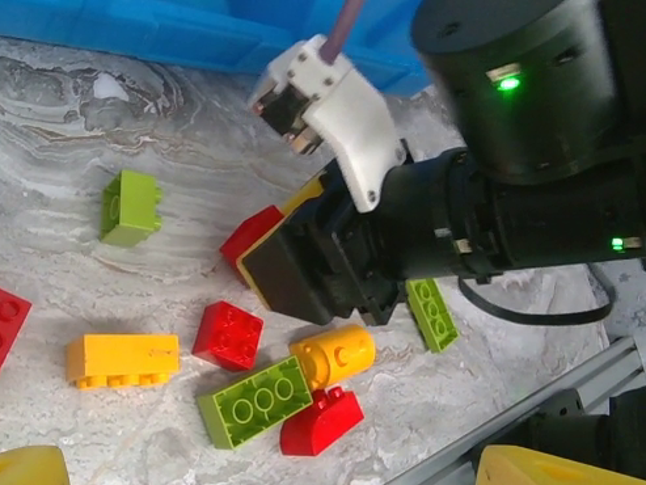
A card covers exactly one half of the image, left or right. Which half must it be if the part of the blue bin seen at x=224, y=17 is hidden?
left
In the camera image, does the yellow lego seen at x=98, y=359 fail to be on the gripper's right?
yes
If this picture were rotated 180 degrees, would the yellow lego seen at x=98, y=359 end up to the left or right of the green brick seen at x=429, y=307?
right
